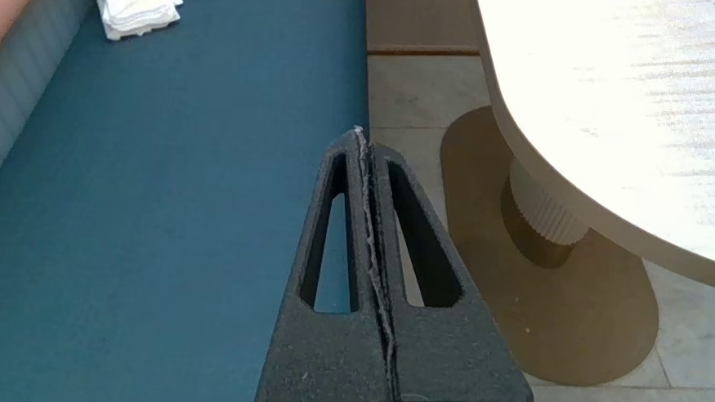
In this photo, of the point at column 262, row 331 and the blue bench at column 156, row 199, the one closer to the camera is the point at column 262, row 331.
The range from the camera to the point at column 122, row 273 is 24.9 inches.
The actual distance between the point at column 262, row 331 and the blue bench at column 156, row 199 is close to 9.8 inches.
Measured from the camera, the point at column 451, row 17 sits behind the point at column 174, row 341 by 40.8 inches.
The range from the camera to the point at column 69, row 249 is 25.6 inches.
